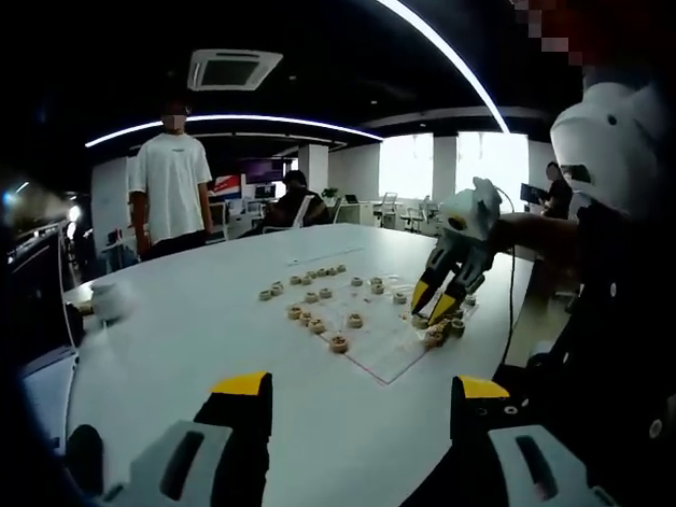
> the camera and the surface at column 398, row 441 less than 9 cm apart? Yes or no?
no
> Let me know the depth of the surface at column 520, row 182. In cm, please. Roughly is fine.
313 cm
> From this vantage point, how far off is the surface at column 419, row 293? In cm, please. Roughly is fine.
32 cm
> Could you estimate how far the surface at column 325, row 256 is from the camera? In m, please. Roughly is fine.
0.75 m
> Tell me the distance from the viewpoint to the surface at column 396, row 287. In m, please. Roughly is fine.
0.49 m
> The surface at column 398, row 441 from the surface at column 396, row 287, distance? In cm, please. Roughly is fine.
37 cm
